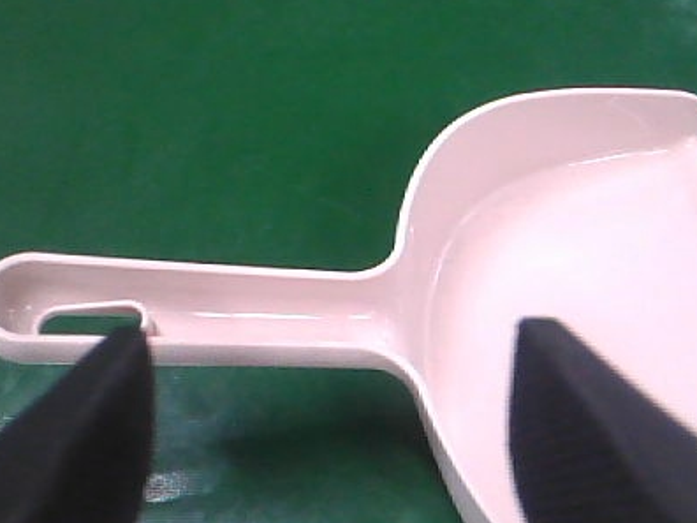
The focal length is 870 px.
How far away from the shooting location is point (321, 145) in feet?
1.289

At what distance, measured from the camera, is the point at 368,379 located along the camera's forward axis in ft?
1.084

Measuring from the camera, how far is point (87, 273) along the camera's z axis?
0.253 meters

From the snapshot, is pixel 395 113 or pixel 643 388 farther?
pixel 395 113

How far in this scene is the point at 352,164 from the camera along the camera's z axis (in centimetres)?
38.7

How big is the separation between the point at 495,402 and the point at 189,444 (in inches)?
4.36

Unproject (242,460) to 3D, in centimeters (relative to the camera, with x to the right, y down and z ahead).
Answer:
(-3.8, 6.9, 31.6)

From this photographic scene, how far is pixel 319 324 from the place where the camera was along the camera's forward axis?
0.271 m

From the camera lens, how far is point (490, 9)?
1.442 feet

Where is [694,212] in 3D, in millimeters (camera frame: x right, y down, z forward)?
(144, -21, 366)

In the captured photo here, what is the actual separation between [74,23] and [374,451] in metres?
0.270

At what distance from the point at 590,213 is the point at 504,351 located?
7.4cm

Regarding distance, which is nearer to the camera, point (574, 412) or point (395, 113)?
point (574, 412)

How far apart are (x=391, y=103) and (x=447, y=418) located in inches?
6.21

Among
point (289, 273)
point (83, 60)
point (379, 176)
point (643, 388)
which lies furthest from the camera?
point (83, 60)

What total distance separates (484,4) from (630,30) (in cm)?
7.4

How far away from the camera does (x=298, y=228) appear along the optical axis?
0.368m

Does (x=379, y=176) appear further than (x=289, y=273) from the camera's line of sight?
Yes

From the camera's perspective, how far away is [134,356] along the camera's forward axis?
190 mm

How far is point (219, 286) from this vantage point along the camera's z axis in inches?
10.18

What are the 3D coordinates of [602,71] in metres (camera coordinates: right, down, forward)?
(0.123, -0.092, 0.414)

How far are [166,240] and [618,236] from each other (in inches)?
7.36

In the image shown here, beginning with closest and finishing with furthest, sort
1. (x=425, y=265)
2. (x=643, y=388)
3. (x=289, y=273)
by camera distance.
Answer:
(x=643, y=388) < (x=289, y=273) < (x=425, y=265)
